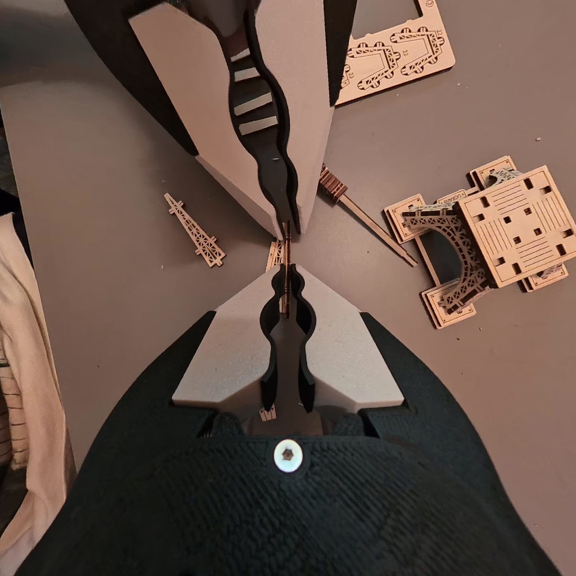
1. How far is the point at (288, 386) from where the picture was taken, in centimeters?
15.8
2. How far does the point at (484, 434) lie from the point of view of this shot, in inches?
5.9
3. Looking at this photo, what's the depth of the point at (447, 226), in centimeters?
13.2
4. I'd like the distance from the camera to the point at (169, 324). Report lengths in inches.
6.5
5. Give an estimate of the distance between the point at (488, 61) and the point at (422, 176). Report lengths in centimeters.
8.7
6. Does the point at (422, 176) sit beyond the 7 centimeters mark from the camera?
yes
